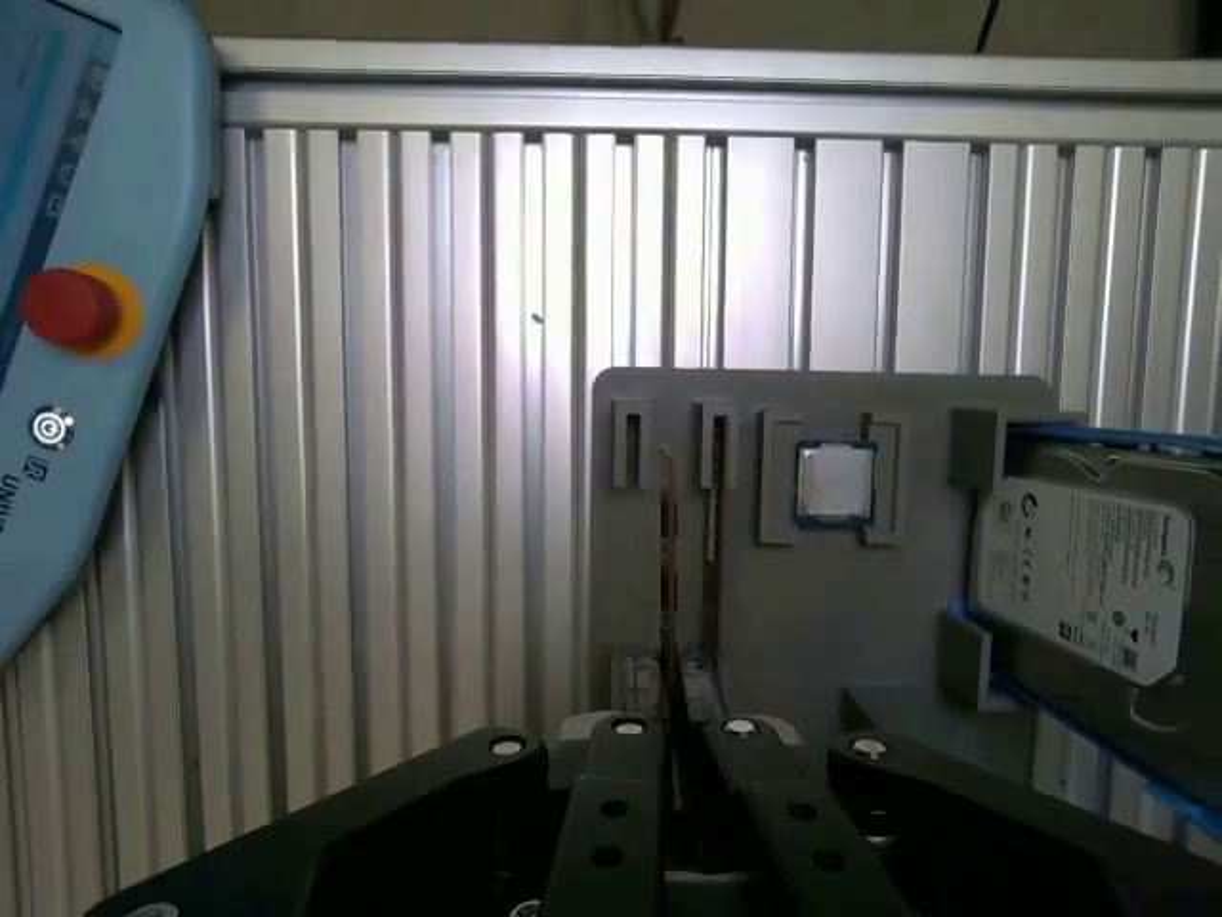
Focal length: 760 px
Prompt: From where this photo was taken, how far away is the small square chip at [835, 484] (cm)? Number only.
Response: 32.4

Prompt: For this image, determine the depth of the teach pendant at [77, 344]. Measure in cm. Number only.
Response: 29.3

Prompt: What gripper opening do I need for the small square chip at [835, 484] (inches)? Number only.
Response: 1.3

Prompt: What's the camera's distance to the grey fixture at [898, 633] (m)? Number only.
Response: 0.344

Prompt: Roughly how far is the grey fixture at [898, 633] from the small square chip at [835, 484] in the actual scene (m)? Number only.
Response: 0.080

